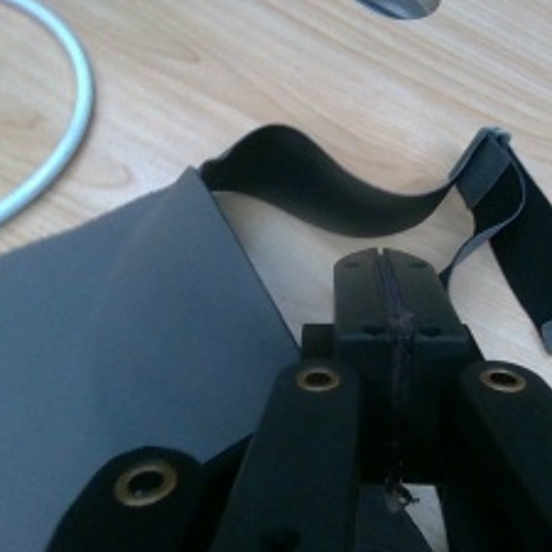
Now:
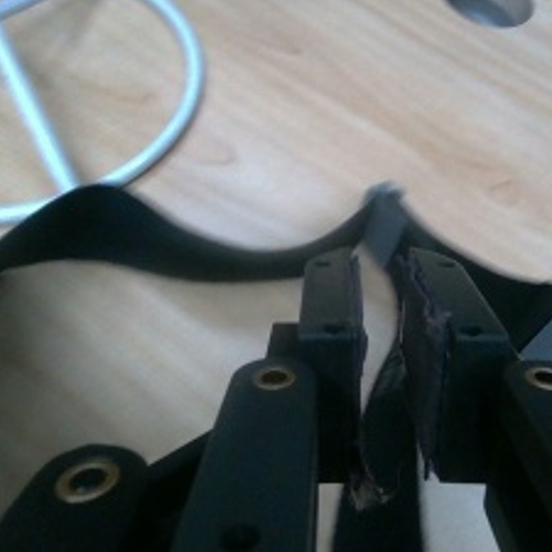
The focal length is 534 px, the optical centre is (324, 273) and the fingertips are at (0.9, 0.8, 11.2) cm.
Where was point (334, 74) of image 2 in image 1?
[236, 81]
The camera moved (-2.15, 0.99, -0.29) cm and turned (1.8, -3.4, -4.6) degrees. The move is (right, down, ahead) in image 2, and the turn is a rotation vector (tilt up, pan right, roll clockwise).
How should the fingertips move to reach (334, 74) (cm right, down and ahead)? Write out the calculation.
Same point in image 1: (236, 81)
Lens distortion: small
Without the rotation = (236, 81) rotated by (-1.8, 3.4, 4.6) degrees = (284, 96)
Parallax in x = 284 − 334 = -50 px
Pixels from centre = 284 − 324 = -40 px
Depth = (focal length × move right − pixels from centre × move ahead) ÷ parallax = (534 × (-2.15) − (-40) × (-0.29)) ÷ (-50) = (-1148.1 − 11.6) ÷ (-50) = -1159.7 ÷ (-50) = 23.2 cm
Right of the camera = (x − centre x) × depth ÷ focal length = (334 − 324) × 23.2 ÷ 534 = 0.4 cm
Down from the camera = (y − centre y) × depth ÷ focal length = (74 − 273) × 23.2 ÷ 534 = -8.6 cm
Offset = (right, down, depth) − fingertips = (0.4, -8.6, 23.2) − (0.9, 0.8, 11.2) = (-0.5, -9.4, 12.0) cm
Between the fingers? no
